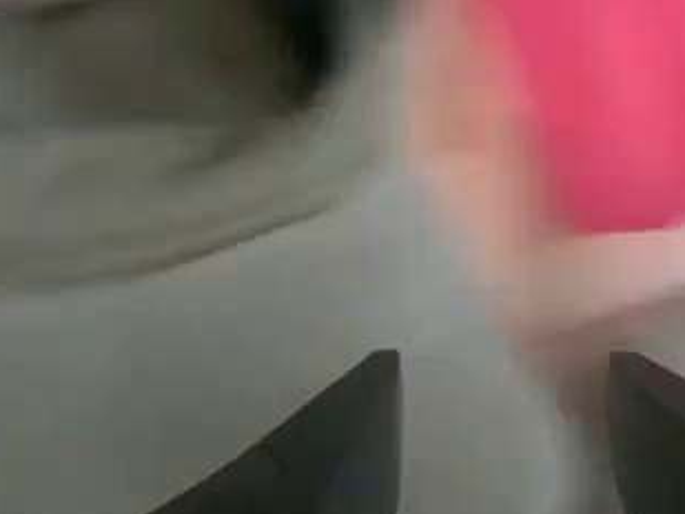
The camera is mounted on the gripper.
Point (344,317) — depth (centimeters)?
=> 30.0
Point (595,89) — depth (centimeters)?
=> 38.0
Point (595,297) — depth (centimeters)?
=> 35.6
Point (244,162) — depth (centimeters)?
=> 29.6
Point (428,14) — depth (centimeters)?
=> 34.7
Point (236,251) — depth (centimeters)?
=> 29.3
